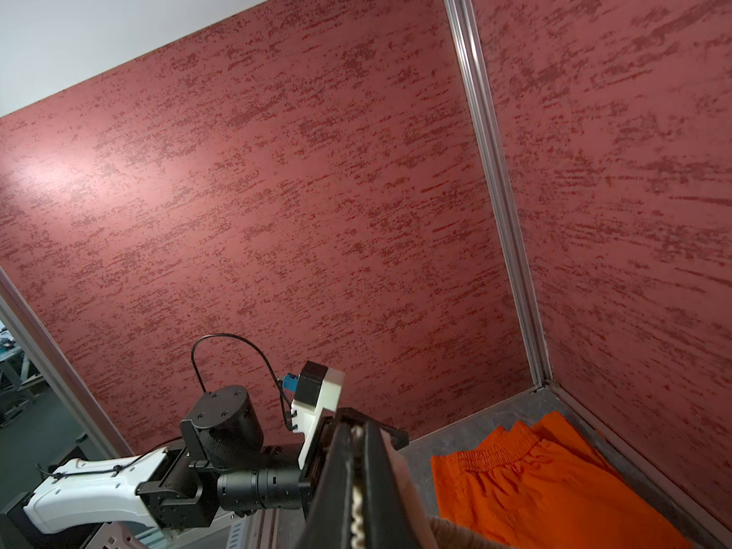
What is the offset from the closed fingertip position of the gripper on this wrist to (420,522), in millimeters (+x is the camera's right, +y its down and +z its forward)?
(23, 28, 8)

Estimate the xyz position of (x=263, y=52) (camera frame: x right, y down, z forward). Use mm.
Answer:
(-191, -387, 557)

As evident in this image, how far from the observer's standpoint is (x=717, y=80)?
28.9 cm

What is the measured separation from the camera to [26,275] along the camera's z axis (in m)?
0.594

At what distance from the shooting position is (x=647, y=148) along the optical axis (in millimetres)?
371

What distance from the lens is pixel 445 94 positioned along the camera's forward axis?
627 millimetres

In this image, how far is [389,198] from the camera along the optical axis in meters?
0.664

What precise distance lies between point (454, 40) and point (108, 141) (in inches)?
27.06

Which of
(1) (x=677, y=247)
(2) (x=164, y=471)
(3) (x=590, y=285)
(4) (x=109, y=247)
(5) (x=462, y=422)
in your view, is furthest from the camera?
(5) (x=462, y=422)

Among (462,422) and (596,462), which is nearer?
(596,462)

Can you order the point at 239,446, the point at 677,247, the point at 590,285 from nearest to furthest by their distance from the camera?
the point at 239,446, the point at 677,247, the point at 590,285

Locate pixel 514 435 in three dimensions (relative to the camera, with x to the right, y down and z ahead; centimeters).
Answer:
(30.1, 30.6, 65.2)

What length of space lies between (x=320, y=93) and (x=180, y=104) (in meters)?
0.263

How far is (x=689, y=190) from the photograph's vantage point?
34.8 centimetres

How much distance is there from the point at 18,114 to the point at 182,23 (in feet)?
1.103

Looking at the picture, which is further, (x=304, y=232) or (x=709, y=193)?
(x=304, y=232)

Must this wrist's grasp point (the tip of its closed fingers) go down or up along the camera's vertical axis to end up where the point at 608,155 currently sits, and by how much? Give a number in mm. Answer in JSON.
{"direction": "up", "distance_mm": 197}

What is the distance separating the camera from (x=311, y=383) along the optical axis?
0.310 meters

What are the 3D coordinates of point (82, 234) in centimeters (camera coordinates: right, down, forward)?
(-56.9, -7.7, 58.9)

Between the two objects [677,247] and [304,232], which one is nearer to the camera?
[677,247]

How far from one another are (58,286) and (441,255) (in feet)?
2.687

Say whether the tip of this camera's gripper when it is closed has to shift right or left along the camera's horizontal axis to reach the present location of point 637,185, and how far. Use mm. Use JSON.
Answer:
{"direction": "right", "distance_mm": 344}

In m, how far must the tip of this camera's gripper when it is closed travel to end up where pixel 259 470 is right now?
0.296

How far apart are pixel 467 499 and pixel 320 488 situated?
2.148 feet

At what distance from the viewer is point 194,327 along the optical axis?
0.672m

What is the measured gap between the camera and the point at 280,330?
704 millimetres

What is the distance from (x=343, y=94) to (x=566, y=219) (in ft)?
1.508
